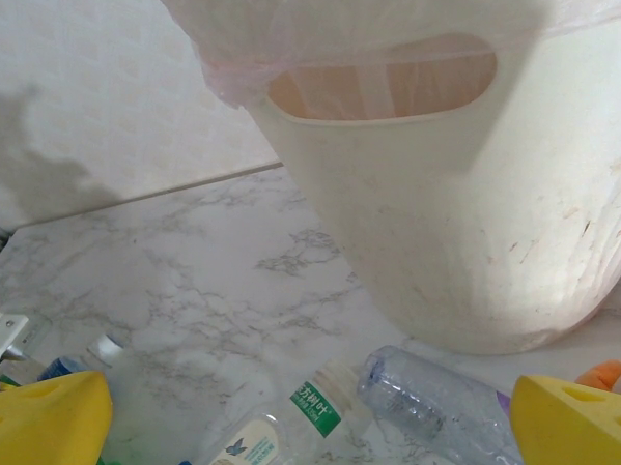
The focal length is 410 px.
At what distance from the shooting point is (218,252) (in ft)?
1.667

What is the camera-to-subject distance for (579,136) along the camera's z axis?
14.4 centimetres

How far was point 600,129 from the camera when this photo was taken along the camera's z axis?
0.477ft

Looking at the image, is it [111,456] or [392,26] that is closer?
[392,26]

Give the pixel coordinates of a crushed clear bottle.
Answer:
[443,401]

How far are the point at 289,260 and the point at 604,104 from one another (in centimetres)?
34.9

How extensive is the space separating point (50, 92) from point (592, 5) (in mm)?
592

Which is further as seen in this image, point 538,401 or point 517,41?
point 517,41

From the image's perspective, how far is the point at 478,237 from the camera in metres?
0.190

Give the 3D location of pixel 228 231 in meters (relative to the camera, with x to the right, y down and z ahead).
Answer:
(-0.106, -0.001, 0.526)

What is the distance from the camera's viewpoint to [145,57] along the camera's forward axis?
47.1cm

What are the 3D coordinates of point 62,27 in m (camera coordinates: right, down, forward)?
(-0.275, -0.228, 0.450)

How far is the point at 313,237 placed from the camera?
1.522 ft

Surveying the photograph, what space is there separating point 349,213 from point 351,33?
0.352 feet

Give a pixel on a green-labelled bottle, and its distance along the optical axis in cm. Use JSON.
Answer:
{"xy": [323, 409], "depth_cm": 29.8}

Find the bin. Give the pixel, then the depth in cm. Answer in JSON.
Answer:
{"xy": [463, 194], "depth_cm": 16.6}

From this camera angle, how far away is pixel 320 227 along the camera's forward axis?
0.469 m

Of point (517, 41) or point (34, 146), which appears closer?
point (517, 41)

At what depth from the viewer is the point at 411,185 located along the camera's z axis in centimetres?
17.0

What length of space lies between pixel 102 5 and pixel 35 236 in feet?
1.518
